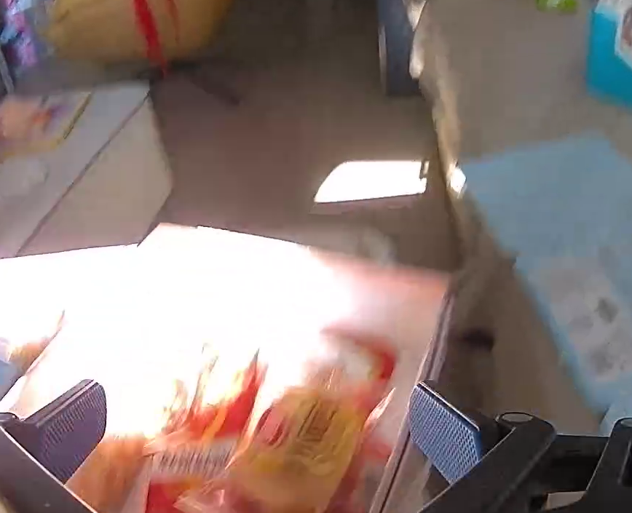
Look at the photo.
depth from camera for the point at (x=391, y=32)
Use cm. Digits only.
166
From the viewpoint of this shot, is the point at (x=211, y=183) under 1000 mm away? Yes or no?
No
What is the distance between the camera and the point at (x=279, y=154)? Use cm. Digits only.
161
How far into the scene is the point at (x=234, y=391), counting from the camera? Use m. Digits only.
0.28
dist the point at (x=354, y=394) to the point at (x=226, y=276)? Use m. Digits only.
0.10
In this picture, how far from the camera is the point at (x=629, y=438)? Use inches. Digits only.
3
